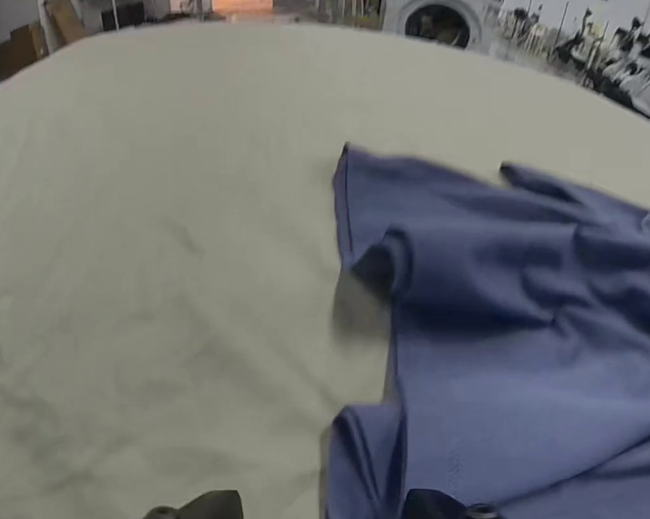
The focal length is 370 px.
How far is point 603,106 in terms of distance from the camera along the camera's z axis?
0.686m

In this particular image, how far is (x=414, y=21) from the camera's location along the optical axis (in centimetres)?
173.5

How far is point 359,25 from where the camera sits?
4.865 m

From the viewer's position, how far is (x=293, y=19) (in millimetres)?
4584

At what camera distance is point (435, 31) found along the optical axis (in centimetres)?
177.6

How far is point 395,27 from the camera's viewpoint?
173.1 cm

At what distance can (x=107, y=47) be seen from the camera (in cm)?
63.1
